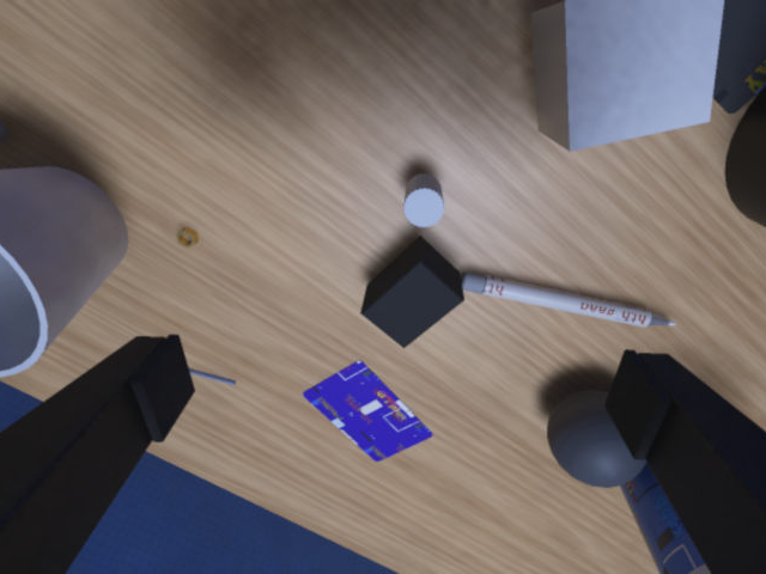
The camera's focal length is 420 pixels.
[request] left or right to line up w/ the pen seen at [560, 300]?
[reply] right
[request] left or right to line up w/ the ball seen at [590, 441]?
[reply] right
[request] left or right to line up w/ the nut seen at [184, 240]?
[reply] left
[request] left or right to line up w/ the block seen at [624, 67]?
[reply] right
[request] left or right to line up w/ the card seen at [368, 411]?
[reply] left
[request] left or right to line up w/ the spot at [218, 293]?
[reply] left
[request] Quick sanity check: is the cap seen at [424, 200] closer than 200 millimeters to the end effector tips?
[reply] yes
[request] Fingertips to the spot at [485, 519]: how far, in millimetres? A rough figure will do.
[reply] 319 millimeters
